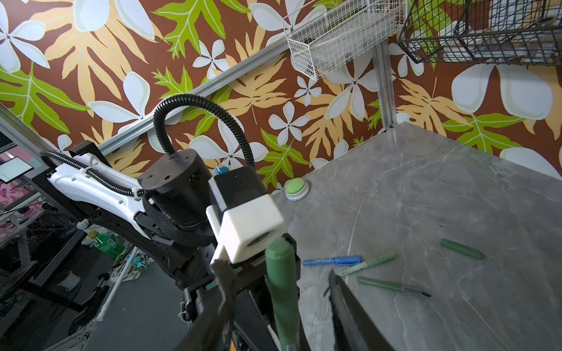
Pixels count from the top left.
Query: distance left right from fingers to the dark green pen @ (397,287)?
Result: Right by 0.222 m
Query: Going 0.3 m along the direction the fingers point: short of the dark green pen @ (397,287) still? True or false?
Result: False
